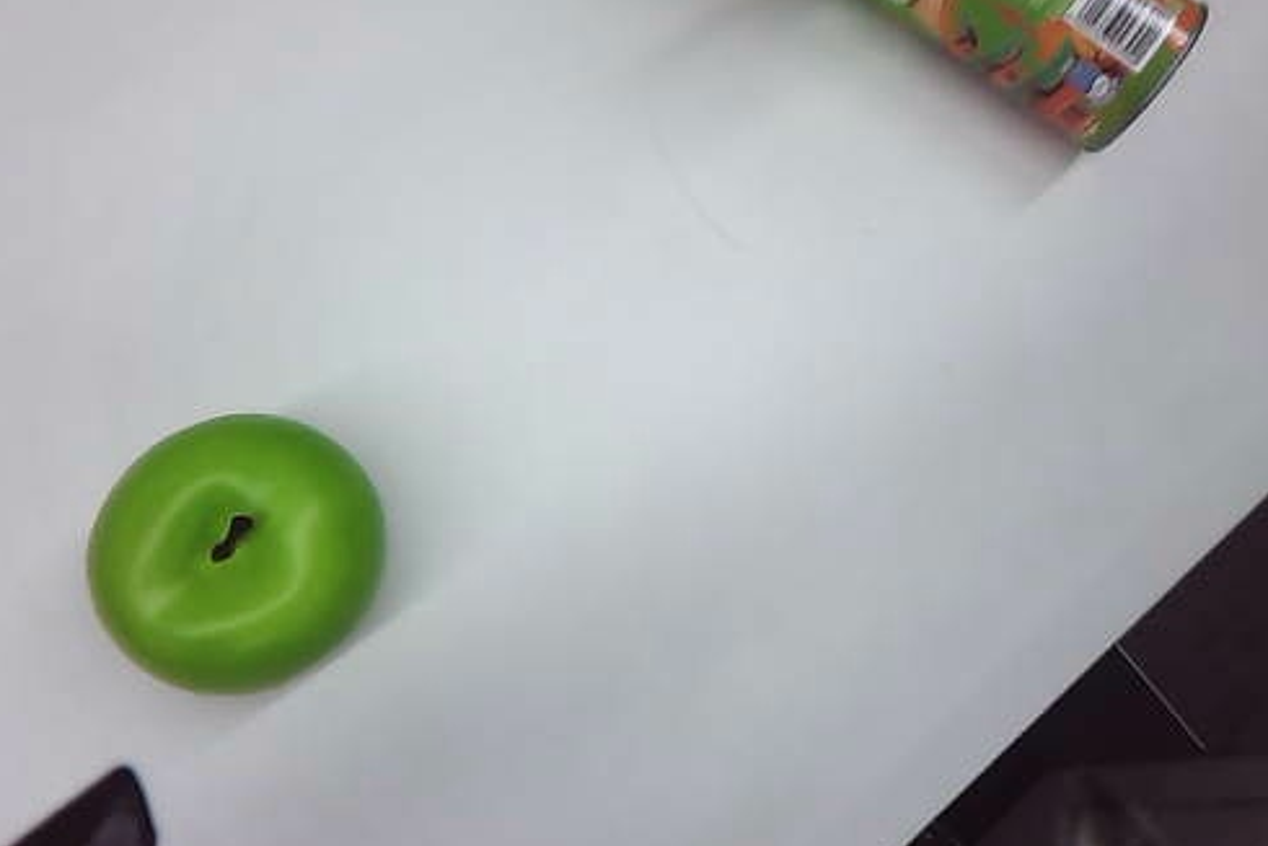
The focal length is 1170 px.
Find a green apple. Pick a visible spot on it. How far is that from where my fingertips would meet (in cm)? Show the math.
Where the fingertips would meet: at (598, 815), depth ≈ 9.5 cm
Green apple: at (239, 542), depth ≈ 32.7 cm
Ahead = object depth − fingertip depth = 32.7 − 9.5 = 23.2 cm
Right of the fingertips ≈ -12.2 cm
Down from the fingertips ≈ 1.7 cm
Distance = √(ahead² + right² + down²) = √(23.2² + (-12.2)² + 1.7²) = 26.3 cm
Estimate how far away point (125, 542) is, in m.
0.323
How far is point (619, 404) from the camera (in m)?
0.422
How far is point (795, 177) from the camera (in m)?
0.459
